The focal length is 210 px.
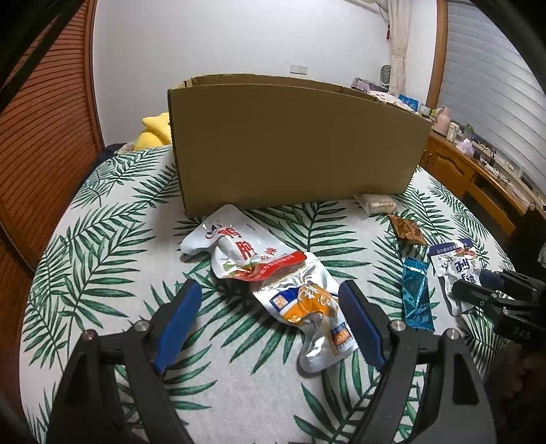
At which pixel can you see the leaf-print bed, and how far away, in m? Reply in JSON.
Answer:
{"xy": [113, 273], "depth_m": 0.138}

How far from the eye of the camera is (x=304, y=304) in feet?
0.415

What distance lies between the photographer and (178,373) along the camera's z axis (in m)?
0.095

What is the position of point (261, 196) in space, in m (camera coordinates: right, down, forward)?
(-0.010, -0.030, 0.206)

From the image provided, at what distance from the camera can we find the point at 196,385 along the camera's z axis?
0.300 ft

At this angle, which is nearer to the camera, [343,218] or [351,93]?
[343,218]

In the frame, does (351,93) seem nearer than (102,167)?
No

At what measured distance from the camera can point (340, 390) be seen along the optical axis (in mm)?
95

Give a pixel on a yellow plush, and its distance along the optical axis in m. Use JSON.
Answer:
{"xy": [151, 136], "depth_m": 0.678}

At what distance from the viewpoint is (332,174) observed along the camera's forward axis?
0.210 metres

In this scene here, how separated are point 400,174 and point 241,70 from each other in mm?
1876

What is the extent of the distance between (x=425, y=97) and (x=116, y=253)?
7.524 feet

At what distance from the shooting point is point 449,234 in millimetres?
218

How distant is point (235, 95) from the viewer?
0.421 ft

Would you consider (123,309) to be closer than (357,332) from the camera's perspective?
No

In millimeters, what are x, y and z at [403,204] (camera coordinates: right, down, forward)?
(188, -32, 255)

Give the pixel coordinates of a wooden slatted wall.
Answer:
[44,137]

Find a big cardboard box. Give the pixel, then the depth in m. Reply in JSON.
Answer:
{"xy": [293, 143], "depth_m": 0.172}

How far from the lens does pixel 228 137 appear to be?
151mm

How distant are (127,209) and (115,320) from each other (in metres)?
0.137

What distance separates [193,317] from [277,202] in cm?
14.9
